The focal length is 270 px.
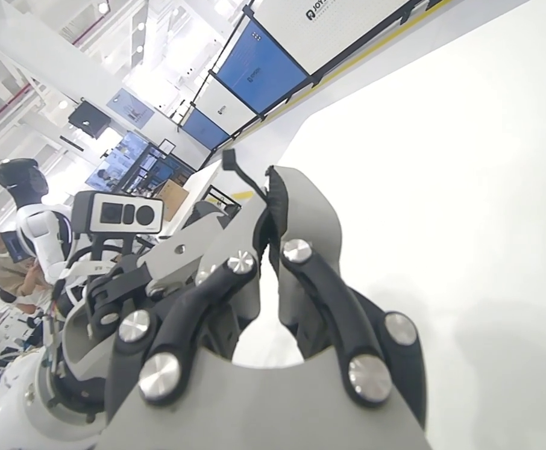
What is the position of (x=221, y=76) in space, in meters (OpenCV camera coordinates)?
(-0.740, -2.159, 3.640)

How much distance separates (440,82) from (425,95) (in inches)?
0.92

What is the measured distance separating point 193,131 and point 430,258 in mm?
5292

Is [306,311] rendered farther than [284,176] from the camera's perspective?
No

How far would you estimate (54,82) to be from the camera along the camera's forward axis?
11.222 ft

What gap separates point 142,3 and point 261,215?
618.7 cm

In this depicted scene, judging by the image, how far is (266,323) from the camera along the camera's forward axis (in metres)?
0.38

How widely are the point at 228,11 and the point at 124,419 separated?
639.7 cm

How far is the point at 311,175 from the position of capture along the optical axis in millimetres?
485

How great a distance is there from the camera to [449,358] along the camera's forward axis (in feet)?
0.63

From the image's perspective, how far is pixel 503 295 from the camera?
0.18m

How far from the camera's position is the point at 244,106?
3.99 metres

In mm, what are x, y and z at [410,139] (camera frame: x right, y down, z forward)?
(179, -112, 322)

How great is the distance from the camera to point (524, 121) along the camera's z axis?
0.21m

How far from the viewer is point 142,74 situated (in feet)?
16.73

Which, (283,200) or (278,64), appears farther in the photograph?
(278,64)

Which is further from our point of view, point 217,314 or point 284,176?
point 284,176

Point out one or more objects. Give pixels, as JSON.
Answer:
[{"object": "zip tie", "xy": [240, 170]}]
